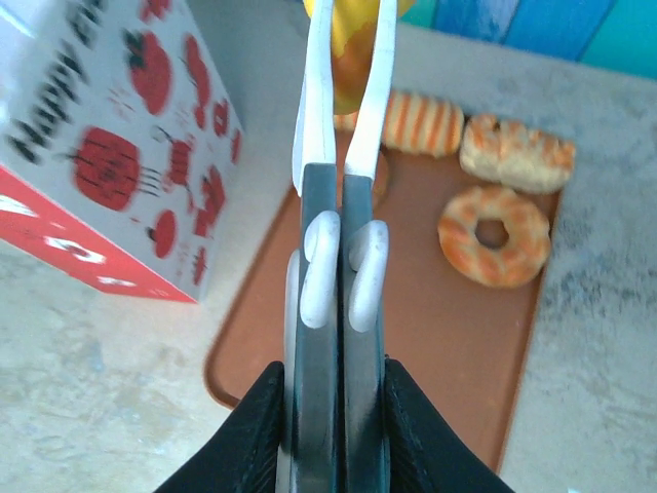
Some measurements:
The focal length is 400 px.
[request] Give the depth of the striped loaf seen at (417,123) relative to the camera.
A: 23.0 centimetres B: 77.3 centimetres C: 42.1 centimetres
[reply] C
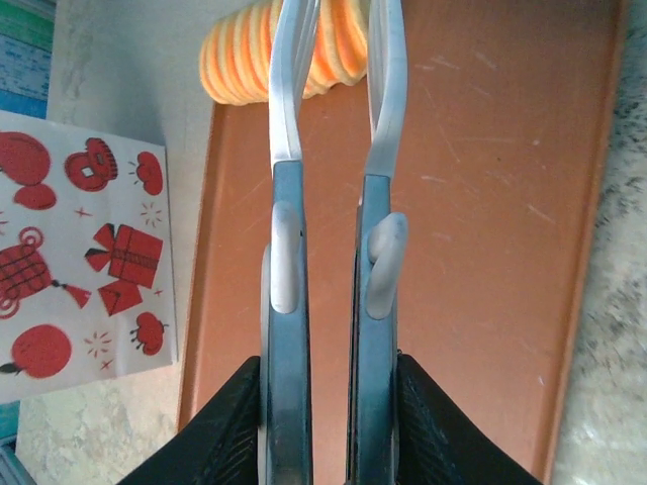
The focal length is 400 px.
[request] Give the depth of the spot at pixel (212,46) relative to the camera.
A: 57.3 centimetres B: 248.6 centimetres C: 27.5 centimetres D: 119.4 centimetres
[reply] C
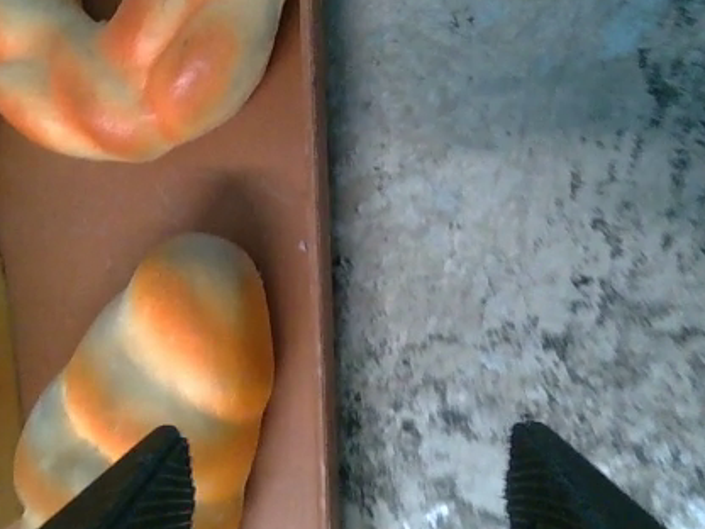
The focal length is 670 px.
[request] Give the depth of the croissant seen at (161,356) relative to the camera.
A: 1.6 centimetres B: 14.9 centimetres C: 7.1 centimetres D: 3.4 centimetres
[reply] B
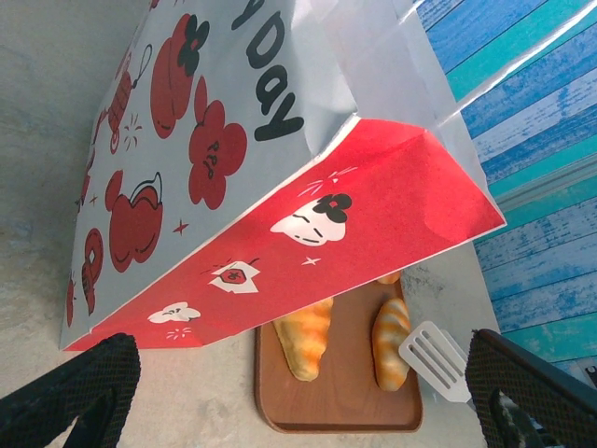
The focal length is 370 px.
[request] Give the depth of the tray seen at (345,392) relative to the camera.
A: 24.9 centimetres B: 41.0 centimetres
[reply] B
